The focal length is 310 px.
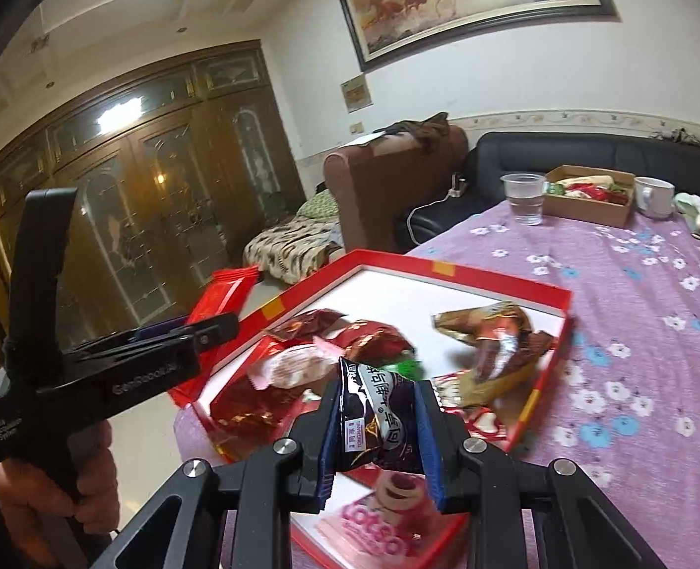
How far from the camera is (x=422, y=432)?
3.47 inches

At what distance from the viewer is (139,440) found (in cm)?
133.2

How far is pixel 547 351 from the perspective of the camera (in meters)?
0.16

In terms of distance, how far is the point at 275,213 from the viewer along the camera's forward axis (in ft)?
10.74

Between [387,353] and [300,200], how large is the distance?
3442 mm

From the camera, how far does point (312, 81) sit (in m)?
2.54

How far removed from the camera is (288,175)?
3288 mm

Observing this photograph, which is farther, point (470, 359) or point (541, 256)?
point (541, 256)

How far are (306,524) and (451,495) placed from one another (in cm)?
12.0

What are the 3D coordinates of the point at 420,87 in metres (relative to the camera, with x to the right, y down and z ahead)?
(0.465, -1.420, 1.804)

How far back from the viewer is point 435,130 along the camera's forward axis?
4.641 ft

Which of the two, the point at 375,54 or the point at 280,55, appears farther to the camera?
the point at 280,55

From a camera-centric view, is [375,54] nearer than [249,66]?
Yes

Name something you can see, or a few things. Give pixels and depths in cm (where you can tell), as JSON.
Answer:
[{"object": "white mug", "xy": [656, 197]}, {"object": "plastic cup", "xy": [522, 199], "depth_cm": 41.8}, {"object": "small dark brown snack packet", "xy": [376, 414], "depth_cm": 9.4}, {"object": "purple flowered cloth", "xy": [667, 285]}]

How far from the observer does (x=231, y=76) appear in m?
2.58

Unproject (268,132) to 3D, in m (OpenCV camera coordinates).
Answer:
(-0.925, -1.692, 3.018)

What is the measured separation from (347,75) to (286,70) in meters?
1.02

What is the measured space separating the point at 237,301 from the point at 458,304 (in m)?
0.20
